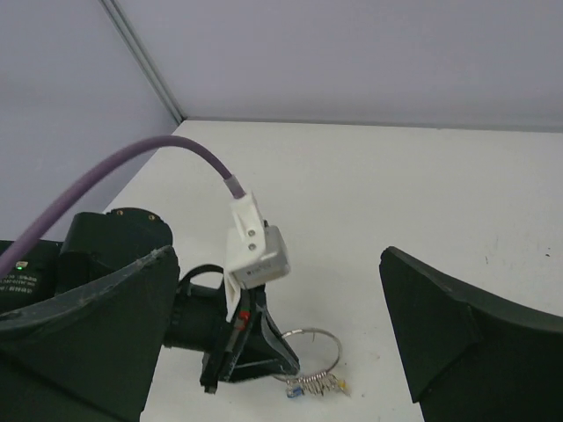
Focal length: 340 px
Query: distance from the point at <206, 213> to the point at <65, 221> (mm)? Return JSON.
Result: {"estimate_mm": 370}
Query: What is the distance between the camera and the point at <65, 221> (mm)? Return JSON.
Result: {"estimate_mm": 806}
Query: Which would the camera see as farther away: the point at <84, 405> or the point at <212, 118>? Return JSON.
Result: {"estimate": "point at <212, 118>"}
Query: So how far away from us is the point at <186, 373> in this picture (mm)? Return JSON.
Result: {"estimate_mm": 497}
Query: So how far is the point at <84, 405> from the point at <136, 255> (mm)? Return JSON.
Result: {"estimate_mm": 158}
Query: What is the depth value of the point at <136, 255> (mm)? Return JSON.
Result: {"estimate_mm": 228}
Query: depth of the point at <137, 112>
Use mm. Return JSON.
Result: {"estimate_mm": 930}
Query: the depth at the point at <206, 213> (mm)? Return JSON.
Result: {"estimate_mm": 711}
